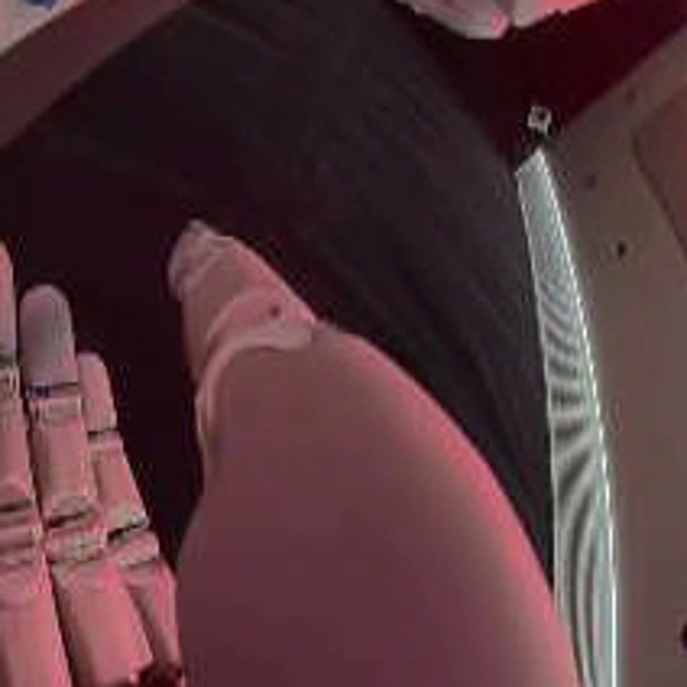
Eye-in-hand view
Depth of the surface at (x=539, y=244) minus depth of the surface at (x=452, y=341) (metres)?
About 1.13 meters.
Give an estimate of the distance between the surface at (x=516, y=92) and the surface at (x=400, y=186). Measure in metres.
About 2.17 meters.
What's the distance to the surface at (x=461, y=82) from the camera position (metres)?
About 3.05 meters.
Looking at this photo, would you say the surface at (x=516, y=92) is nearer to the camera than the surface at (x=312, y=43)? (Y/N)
N.
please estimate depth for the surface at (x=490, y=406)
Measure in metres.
About 1.49 meters.
